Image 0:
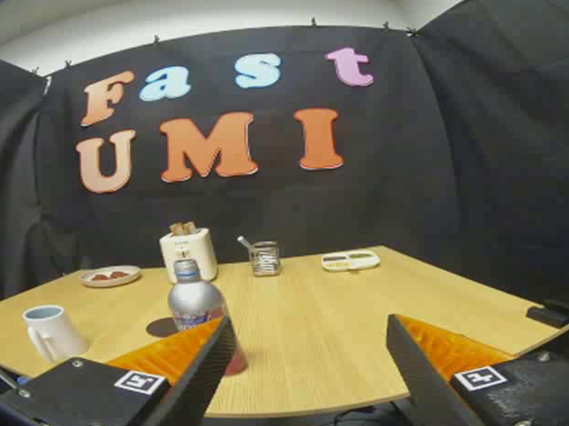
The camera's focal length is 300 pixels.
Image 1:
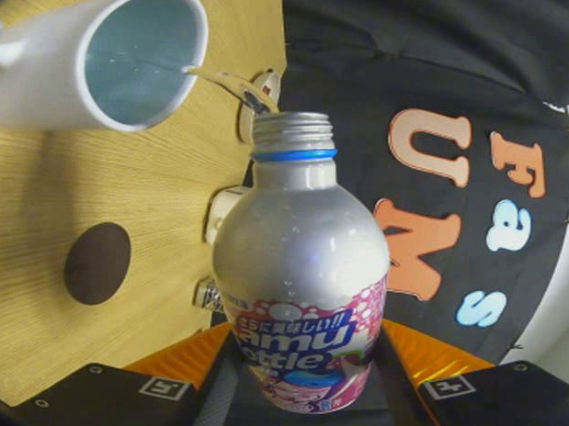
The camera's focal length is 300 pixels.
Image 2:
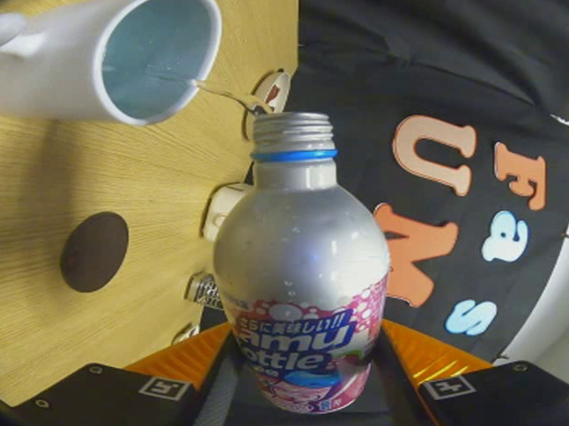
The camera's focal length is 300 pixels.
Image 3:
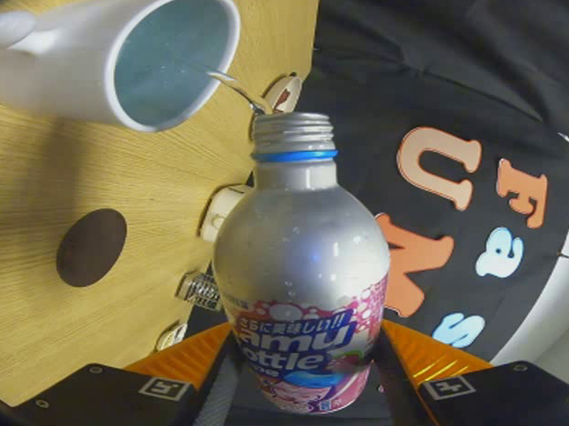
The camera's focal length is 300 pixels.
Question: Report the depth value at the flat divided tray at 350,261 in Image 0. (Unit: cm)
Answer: 78.6 cm

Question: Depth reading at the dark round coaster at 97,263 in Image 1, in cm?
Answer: 27.0 cm

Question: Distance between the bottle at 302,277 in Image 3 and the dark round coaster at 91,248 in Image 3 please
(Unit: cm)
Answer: 28.0 cm

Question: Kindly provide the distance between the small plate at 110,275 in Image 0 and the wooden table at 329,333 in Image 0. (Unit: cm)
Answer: 73.0 cm

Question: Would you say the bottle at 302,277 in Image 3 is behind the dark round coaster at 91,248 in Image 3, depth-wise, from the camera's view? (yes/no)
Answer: No

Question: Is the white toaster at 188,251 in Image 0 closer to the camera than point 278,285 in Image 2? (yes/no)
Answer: No

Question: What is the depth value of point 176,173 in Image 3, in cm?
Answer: 39.6 cm

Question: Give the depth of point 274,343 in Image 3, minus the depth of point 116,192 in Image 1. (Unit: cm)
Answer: -17.6 cm

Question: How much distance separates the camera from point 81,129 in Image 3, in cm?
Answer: 18.2 cm

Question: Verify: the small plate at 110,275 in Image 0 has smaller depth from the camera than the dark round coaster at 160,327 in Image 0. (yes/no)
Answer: No

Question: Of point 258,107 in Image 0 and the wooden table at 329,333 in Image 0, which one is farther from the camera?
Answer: Point 258,107 in Image 0

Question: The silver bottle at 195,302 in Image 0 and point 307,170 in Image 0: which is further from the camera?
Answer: Point 307,170 in Image 0

